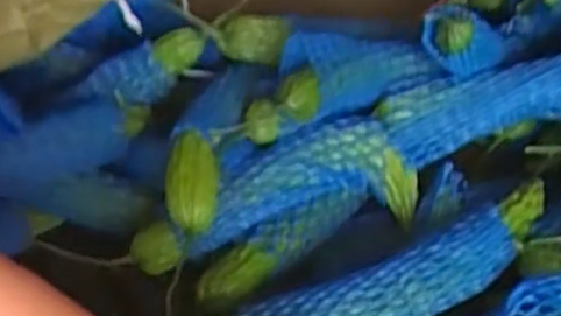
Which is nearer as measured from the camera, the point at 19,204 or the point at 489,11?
the point at 19,204

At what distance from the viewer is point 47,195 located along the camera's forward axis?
746 mm

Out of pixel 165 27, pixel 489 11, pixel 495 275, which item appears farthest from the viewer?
pixel 489 11

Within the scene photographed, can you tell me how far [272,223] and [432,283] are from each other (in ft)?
0.492

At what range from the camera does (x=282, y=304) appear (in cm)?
63.1

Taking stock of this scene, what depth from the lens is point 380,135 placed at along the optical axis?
0.721 meters

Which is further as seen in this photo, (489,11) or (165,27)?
(489,11)

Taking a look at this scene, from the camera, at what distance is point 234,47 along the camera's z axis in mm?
785

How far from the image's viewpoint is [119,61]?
2.614ft

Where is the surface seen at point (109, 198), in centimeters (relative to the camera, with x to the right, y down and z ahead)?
(-15.9, 3.8, 76.0)

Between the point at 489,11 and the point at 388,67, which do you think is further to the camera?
the point at 489,11

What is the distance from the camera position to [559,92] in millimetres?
712

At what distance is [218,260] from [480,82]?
293 millimetres

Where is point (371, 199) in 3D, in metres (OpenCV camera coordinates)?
(0.087, 0.040, 0.764)

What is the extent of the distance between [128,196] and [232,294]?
15.7 centimetres

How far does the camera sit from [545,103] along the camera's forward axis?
28.27 inches

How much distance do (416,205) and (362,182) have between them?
5.6cm

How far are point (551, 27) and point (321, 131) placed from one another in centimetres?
26.8

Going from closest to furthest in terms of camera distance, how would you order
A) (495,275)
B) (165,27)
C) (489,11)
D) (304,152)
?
(495,275), (304,152), (165,27), (489,11)

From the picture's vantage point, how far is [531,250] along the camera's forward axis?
0.646m

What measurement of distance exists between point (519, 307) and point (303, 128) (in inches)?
9.42

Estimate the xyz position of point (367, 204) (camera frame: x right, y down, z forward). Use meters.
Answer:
(0.083, 0.045, 0.766)

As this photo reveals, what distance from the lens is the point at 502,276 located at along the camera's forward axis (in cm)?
65.3
